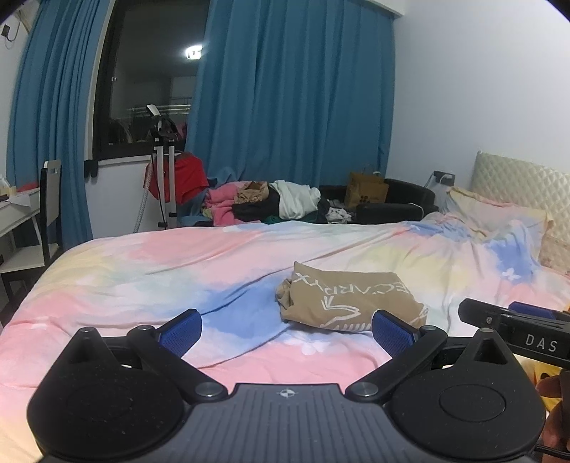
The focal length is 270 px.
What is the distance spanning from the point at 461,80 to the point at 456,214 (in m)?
0.98

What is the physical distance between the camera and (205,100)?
1.47m

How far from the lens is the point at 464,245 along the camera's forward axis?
0.74 meters

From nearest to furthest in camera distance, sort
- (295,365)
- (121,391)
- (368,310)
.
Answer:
(121,391), (295,365), (368,310)

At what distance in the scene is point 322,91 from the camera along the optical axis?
1.70 meters

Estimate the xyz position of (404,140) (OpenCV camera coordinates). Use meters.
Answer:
(0.929, -0.885, 1.866)

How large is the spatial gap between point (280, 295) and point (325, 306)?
0.330ft

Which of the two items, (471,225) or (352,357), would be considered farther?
(471,225)

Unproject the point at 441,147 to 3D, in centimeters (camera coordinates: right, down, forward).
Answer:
(106.9, -72.1, 153.6)

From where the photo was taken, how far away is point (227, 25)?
129.3 centimetres

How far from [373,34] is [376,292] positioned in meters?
2.26

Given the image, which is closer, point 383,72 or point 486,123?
point 486,123

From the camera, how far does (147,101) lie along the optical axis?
59.58 inches

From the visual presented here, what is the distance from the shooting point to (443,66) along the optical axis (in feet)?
4.31

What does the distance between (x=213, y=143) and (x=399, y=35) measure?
73.07 inches

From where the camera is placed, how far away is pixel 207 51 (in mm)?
1329

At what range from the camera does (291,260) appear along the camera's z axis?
682mm
